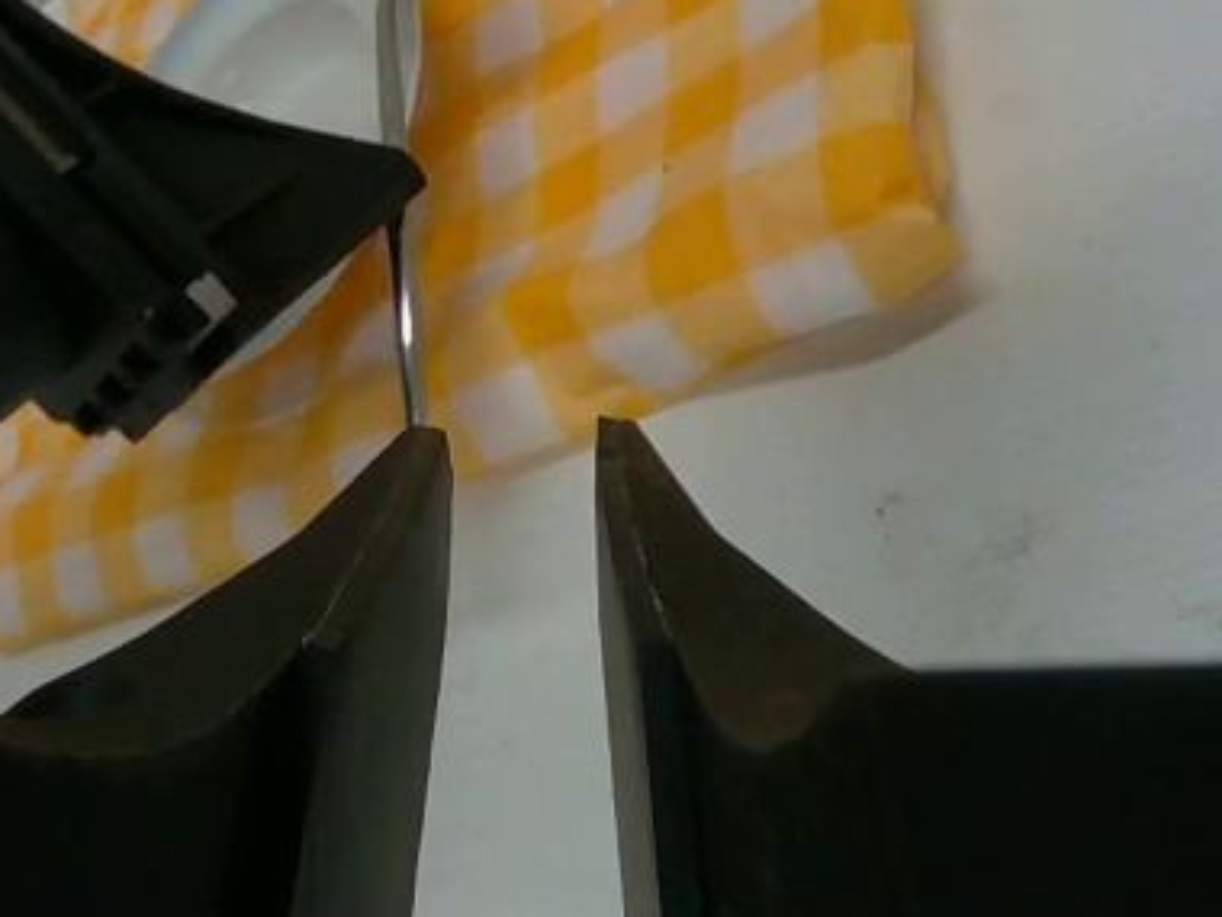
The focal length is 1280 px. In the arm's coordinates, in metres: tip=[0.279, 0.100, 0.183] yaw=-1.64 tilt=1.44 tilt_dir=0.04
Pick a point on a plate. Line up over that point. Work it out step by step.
Plate: pixel (278, 37)
Where the gripper would land: (1045, 682)
Gap right in the image ≈ -0.226 m
Gap up in the image ≈ 0.263 m
Image right, in the arm's axes = (cos(yaw), sin(yaw)) = (cos(-1.64), sin(-1.64)) = (-0.069, -0.998)
Image up, in the arm's axes = (-sin(yaw), cos(yaw)) = (0.998, -0.069)
Move = gap right × image right + gap up × image up = -0.226 × (-0.069, -0.998) + 0.263 × (0.998, -0.069) = (0.278, 0.207) m
Target = tip + move = (0.279, 0.100) + (0.278, 0.207) = (0.557, 0.307) m
Distance to move = √(0.278² + 0.207²) = 0.347 m
Lined up already (within 0.02 m)? 0.347 ≥ 0.02, so no
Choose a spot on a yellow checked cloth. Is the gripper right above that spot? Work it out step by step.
Yellow checked cloth: pixel (676, 146)
Where the gripper would land: (1045, 682)
Gap right in the image ≈ -0.061 m
Gap up in the image ≈ 0.144 m
Image right, in the arm's axes = (cos(yaw), sin(yaw)) = (cos(-1.64), sin(-1.64)) = (-0.069, -0.998)
Image up, in the arm's axes = (-sin(yaw), cos(yaw)) = (0.998, -0.069)
Move = gap right × image right + gap up × image up = -0.061 × (-0.069, -0.998) + 0.144 × (0.998, -0.069) = (0.148, 0.051) m
Target = tip + move = (0.279, 0.100) + (0.148, 0.051) = (0.427, 0.151) m
Distance to move = √(0.148² + 0.051²) = 0.157 m
Lined up (within 0.02 m)? 0.157 ≥ 0.02, so no
